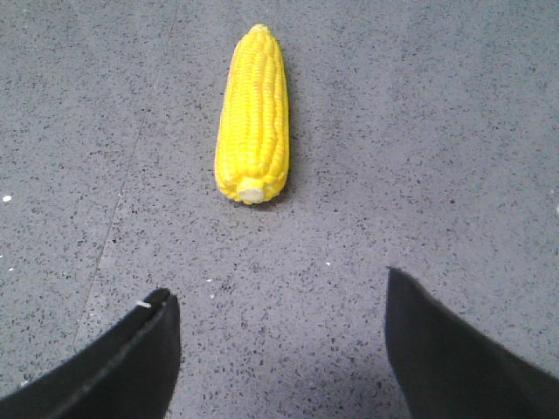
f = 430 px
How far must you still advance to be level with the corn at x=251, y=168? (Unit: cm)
16.3 centimetres

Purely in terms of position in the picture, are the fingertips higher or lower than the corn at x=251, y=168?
lower

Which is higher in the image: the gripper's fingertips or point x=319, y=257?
point x=319, y=257

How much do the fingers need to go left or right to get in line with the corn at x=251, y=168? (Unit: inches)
left 0.8 inches

